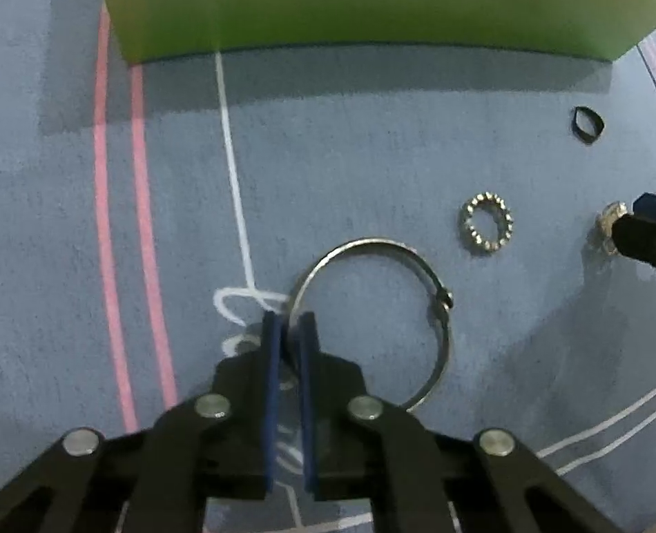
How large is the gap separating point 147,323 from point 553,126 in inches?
7.53

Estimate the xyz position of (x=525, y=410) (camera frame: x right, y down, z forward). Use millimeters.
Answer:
(79, 58, 149)

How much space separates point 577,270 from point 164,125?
6.99 inches

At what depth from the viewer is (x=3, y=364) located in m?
0.108

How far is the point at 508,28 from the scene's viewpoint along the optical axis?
6.14 inches

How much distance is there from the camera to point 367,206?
0.477 feet

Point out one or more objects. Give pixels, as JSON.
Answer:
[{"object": "large silver bangle", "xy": [375, 244]}, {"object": "small sparkly ring", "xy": [471, 235]}, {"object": "gold flower-shaped ring", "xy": [608, 223]}, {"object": "thin black ring", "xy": [577, 119]}]

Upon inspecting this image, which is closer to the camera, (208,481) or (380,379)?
(208,481)

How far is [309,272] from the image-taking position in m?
0.137

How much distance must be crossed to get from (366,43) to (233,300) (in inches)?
4.51

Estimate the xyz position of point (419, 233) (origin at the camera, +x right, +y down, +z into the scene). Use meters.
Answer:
(0.033, -0.011, 0.149)

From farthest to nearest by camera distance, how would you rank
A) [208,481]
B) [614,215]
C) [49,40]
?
[614,215] > [49,40] > [208,481]

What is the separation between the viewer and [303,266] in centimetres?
13.7

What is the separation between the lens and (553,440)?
0.494 ft

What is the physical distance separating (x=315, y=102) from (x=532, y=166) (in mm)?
98

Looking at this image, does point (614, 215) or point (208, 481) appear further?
point (614, 215)

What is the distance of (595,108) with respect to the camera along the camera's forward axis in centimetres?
18.7

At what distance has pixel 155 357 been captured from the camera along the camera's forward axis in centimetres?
12.2
